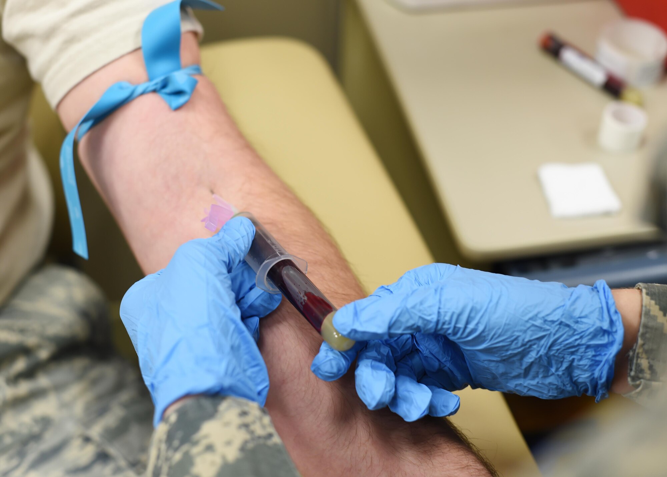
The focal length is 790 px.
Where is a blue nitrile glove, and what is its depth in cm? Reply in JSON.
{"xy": [474, 338], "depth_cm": 47.7}
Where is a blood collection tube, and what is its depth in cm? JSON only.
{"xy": [291, 284], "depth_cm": 47.0}
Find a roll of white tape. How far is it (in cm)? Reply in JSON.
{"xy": [621, 127], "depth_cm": 69.6}
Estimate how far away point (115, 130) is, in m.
0.57
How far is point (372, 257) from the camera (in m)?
0.61
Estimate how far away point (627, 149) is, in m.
0.71
